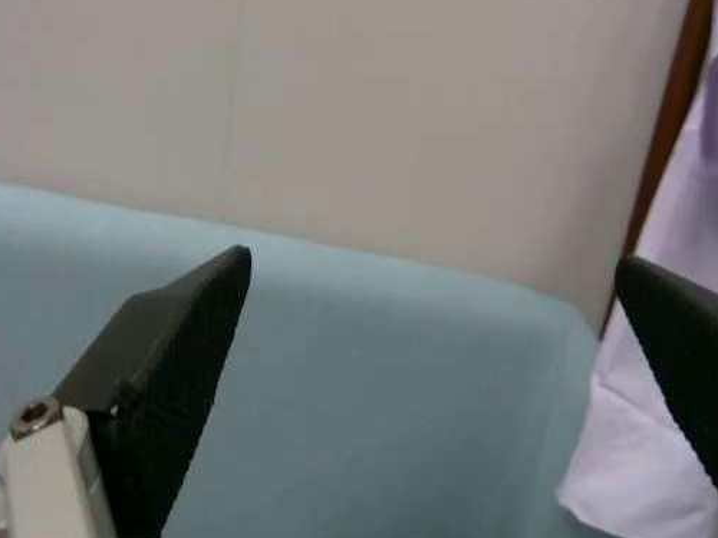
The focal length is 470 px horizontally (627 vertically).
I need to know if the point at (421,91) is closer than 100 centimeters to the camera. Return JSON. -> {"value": true}
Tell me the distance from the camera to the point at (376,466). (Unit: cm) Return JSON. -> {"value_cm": 77.3}
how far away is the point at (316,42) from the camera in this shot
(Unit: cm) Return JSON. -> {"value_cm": 64.7}
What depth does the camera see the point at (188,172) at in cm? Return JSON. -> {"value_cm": 64.5}
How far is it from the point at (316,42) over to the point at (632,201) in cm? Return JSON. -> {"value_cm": 59.0}
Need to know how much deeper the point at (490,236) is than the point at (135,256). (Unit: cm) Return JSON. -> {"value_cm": 12.6}
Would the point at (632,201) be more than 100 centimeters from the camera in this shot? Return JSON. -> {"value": false}
